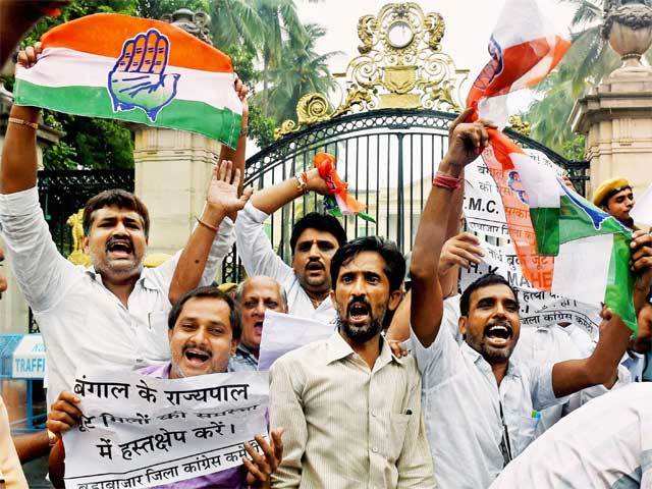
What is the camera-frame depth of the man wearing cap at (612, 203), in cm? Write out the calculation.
Edge pixels: (624, 178), (625, 225)
Real size parallel to the image plane ≈ 29.3 cm
Size in the image = √((625 − 624)² + (225 − 178)²) = 47 px
Focal length ≈ 730 px
Depth = focal length × real size / size in the image = 730 × 29.3 / 47 = 455.1 cm
